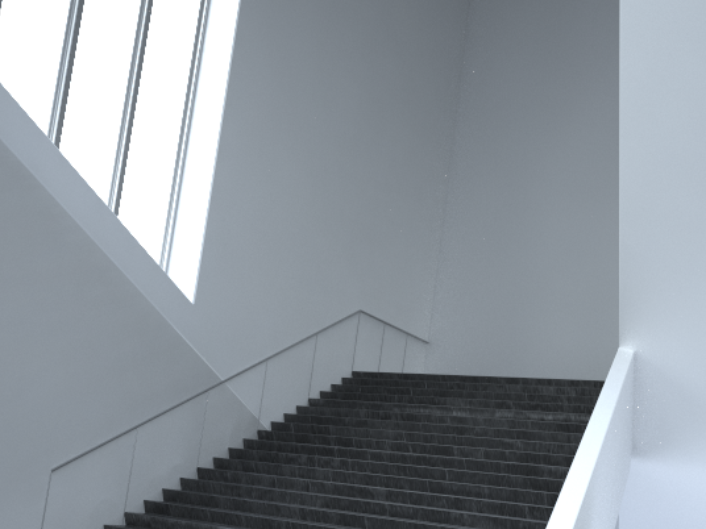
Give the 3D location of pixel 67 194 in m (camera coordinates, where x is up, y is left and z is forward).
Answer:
(0.79, 3.24, 13.94)

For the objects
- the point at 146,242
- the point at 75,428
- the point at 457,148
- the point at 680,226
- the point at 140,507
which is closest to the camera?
the point at 680,226

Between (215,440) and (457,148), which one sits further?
(457,148)

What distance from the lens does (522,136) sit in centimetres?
2367

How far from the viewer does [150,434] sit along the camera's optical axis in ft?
50.8

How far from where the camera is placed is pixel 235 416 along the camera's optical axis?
56.9ft

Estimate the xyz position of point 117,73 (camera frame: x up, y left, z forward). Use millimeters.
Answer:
(2446, 2994, 15703)

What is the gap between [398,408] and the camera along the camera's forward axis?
1811 centimetres

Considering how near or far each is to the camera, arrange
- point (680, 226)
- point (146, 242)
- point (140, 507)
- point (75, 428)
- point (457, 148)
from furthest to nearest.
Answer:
1. point (457, 148)
2. point (146, 242)
3. point (140, 507)
4. point (75, 428)
5. point (680, 226)

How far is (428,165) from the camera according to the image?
932 inches

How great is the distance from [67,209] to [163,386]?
2950 millimetres

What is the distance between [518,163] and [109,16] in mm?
10317

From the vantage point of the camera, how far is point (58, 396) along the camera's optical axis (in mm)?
13870

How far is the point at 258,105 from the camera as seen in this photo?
17688mm

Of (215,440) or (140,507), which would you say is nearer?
(140,507)

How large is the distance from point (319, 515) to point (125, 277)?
385 centimetres

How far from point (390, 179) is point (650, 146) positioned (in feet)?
31.9

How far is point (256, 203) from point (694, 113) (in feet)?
25.1

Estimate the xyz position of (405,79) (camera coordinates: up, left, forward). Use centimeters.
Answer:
(349, -100, 2244)

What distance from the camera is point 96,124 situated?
15.3 m

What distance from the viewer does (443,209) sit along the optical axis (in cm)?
2448

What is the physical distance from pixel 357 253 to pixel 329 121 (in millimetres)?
2478

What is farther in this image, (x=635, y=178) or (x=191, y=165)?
(x=191, y=165)
